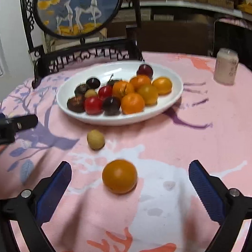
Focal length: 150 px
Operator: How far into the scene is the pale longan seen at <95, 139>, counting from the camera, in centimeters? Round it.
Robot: 19 centimeters
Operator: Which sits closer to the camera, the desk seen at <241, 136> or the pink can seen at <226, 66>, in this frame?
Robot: The desk
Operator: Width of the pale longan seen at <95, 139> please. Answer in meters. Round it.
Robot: 0.02 meters
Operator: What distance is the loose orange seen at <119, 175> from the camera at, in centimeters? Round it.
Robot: 14 centimeters
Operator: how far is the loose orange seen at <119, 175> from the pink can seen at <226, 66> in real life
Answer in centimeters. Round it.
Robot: 36 centimeters
